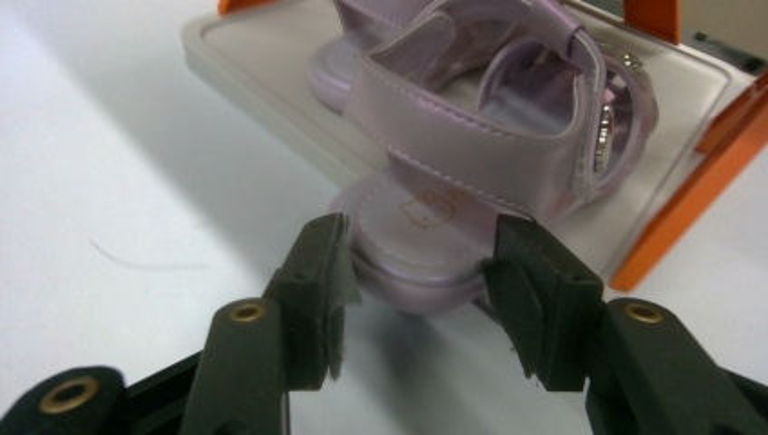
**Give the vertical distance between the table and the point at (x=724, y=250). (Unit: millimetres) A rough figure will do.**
0

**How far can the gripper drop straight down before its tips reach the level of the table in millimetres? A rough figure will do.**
32

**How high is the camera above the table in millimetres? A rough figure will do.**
123

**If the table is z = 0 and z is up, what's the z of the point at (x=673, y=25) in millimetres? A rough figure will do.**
21

